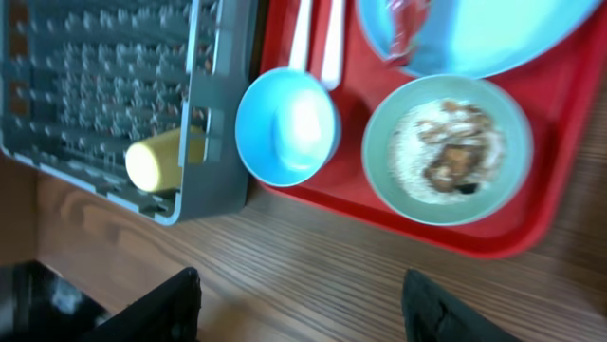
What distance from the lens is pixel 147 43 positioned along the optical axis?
451 mm

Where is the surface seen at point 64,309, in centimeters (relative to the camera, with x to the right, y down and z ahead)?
(-137.3, 80.8, 177.5)

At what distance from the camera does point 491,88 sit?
22.0cm

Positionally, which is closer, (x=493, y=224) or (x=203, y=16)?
(x=493, y=224)

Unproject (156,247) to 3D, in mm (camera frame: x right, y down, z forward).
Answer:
(-239, 127, 507)

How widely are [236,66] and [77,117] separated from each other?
15.71 inches

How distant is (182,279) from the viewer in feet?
0.27

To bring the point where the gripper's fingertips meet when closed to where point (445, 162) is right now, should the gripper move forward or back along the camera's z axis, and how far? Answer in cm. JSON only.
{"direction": "forward", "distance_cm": 16.3}

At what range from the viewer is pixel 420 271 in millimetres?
302

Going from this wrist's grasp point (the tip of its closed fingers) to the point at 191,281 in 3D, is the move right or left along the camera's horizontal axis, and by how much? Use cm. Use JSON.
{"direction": "left", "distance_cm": 3.1}

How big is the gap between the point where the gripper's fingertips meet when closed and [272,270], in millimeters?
313

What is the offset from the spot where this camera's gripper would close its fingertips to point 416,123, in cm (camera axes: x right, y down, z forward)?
(10.7, -7.8, 18.8)

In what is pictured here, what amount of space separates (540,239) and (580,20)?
167mm

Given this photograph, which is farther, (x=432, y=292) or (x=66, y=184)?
(x=66, y=184)

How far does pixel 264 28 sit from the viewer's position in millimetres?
363

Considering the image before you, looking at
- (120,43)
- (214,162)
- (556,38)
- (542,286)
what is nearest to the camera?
(556,38)

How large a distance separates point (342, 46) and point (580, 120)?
208 mm

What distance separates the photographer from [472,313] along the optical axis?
6.6cm

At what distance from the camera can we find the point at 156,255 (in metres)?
0.51

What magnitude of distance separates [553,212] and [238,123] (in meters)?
0.30

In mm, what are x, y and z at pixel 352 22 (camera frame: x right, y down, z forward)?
(53, -152, 315)

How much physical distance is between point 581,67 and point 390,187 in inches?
6.57

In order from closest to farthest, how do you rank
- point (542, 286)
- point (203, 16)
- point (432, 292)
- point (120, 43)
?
1. point (432, 292)
2. point (542, 286)
3. point (203, 16)
4. point (120, 43)

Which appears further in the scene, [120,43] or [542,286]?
[120,43]

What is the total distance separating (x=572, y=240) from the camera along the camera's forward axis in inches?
9.57

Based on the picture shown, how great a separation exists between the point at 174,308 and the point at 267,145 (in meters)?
0.30

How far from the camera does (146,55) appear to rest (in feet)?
1.47
